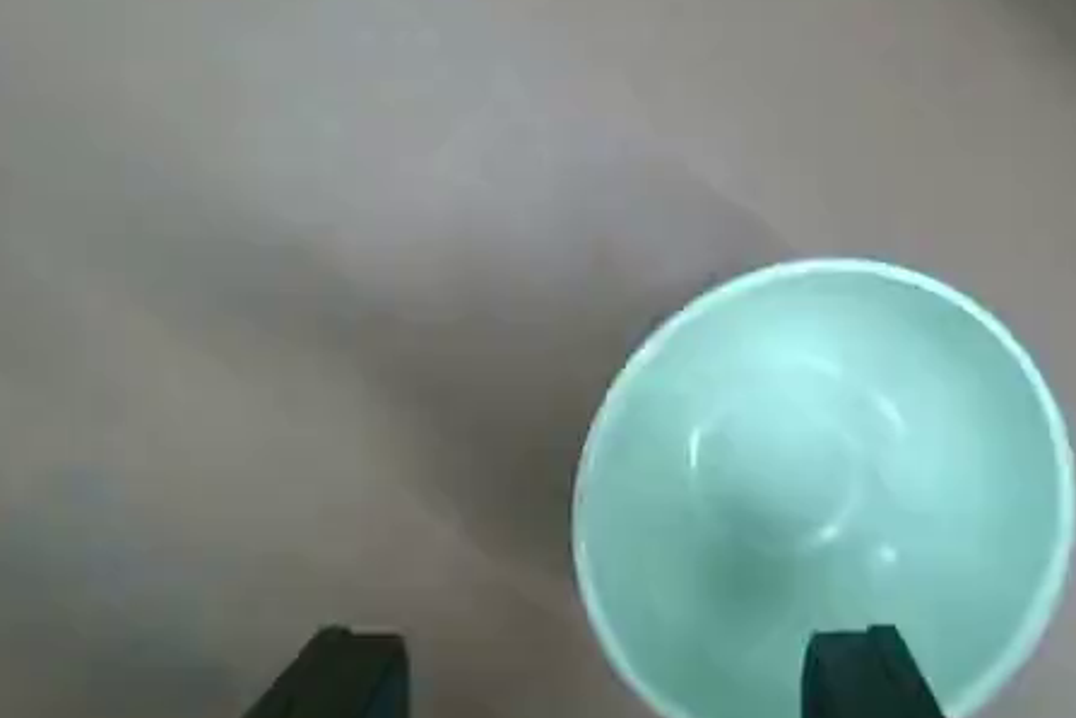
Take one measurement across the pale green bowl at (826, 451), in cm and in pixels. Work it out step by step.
True size ≈ 12.4 cm
Edges: (578, 572), (1067, 437)
Size in the image = √((1067 - 578)² + (572 - 437)²) = 507 px
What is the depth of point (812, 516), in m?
0.269
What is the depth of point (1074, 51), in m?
0.273
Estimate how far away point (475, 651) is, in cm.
26.5
